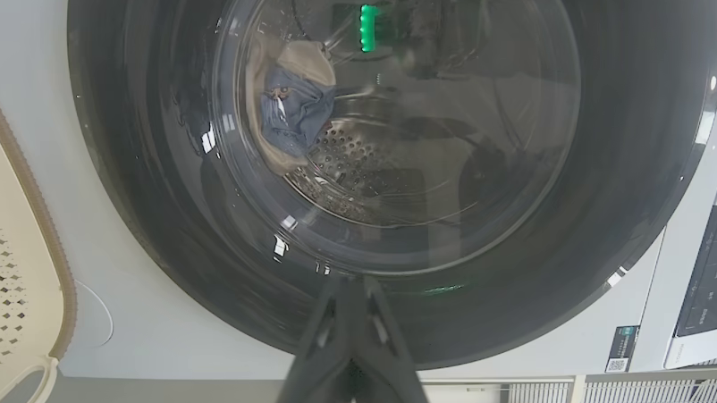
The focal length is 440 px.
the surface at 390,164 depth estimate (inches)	16
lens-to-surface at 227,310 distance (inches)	16
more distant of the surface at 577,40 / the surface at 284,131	surface at 284,131
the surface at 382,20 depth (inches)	14
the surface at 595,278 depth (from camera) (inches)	15
